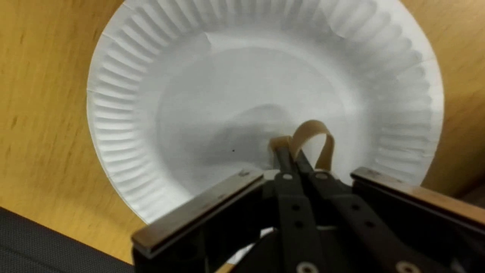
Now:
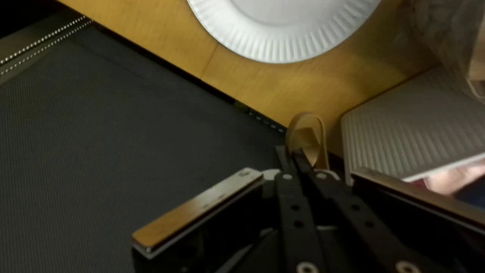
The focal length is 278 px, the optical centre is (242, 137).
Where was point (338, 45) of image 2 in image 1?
hidden
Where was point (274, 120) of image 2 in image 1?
out of view
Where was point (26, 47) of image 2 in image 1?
out of view
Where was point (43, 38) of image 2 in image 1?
out of view
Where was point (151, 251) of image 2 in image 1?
on the gripper
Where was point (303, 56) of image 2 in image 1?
hidden
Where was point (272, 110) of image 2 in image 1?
out of view
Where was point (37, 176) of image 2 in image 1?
out of view
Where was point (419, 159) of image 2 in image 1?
out of view
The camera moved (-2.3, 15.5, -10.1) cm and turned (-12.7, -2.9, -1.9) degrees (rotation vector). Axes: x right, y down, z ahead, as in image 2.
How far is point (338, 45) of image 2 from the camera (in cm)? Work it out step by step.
In image 1: hidden, so can't triangulate
Depth by eye ≈ 34.5 cm
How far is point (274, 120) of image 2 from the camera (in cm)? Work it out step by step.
In image 1: out of view, so can't triangulate
Depth by eye ≈ 43.9 cm
